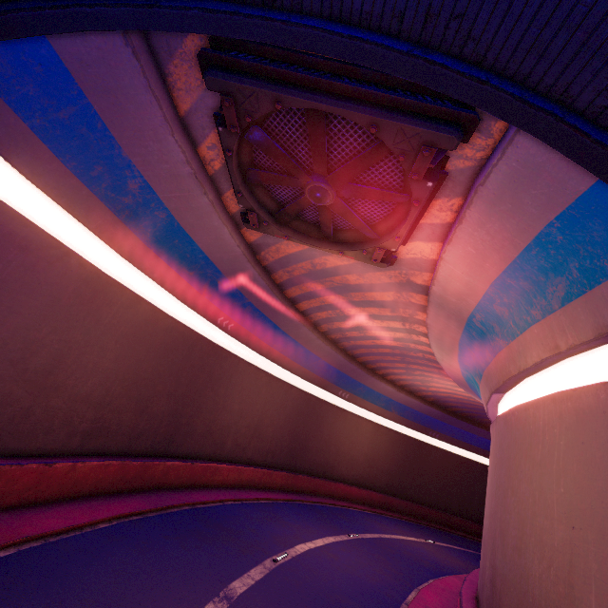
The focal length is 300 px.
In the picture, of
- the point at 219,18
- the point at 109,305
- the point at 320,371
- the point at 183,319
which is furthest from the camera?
the point at 320,371

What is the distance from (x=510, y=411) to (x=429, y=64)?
1010 cm

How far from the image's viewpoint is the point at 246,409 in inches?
826

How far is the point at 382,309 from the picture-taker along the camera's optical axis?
1659 cm

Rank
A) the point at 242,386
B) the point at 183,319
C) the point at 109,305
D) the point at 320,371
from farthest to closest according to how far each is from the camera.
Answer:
the point at 320,371 → the point at 242,386 → the point at 183,319 → the point at 109,305

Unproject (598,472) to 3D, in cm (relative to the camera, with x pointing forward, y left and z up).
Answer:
(570, -551, -316)

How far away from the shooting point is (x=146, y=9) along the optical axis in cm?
557

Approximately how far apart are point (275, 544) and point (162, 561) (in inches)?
229

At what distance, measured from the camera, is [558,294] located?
22.8 ft

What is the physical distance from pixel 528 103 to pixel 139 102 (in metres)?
8.27

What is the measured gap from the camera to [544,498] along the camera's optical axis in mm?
7012

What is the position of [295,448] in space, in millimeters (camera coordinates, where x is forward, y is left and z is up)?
(25422, 675, -12115)

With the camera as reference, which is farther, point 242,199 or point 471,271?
point 242,199

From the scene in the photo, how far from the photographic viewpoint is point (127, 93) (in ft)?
23.9

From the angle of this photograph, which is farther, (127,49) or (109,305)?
(109,305)

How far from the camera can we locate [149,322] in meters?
13.4

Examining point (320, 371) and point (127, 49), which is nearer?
point (127, 49)

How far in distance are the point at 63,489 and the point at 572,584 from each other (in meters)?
14.3

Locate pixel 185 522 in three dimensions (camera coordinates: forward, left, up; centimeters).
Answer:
(1270, 494, -910)

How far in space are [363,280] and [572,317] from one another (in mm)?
8501

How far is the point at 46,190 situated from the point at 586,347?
13940 mm

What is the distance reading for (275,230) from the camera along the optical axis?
10.8 meters

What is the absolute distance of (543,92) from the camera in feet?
15.6
